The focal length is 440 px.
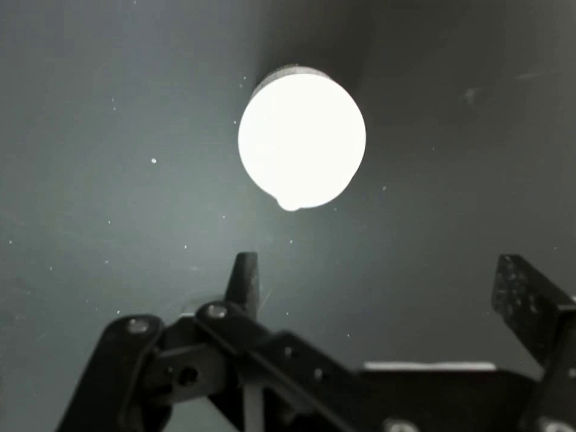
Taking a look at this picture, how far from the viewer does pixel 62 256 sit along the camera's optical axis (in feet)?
0.967

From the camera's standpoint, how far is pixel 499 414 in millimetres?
83

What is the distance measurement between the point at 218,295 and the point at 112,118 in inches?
5.29

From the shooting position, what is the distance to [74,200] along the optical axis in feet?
0.918

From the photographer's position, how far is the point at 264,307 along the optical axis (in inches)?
12.35

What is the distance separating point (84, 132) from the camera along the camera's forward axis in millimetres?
263

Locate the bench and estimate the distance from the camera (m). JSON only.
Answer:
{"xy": [450, 180], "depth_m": 0.279}

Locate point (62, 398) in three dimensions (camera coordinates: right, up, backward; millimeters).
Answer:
(-173, -140, -342)

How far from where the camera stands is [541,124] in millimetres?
266

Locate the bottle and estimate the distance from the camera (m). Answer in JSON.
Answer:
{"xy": [302, 141], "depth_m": 0.188}

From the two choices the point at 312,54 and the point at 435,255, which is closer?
the point at 312,54

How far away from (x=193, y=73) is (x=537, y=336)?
21.1 centimetres

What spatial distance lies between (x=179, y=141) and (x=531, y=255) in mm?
248

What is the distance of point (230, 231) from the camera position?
29.0 cm

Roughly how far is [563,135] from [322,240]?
0.164m

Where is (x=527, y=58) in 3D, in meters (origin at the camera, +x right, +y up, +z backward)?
(0.138, 0.091, -0.251)

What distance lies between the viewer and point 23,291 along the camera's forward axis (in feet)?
1.000

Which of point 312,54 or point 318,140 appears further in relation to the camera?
point 312,54

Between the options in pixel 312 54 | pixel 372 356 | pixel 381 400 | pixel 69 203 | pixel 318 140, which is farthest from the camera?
pixel 372 356
